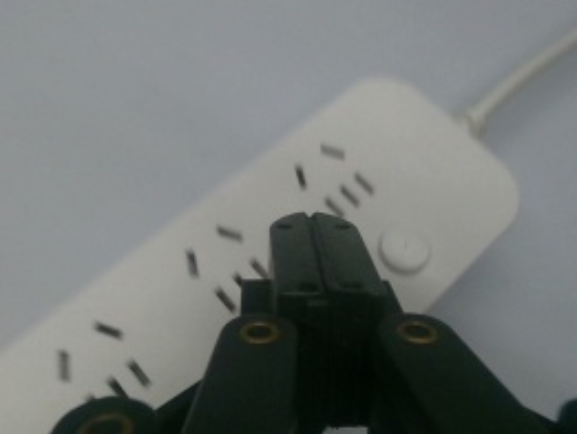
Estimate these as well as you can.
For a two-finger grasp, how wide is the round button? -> 0.015m.
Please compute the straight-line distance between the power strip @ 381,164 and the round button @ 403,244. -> 0.026m.
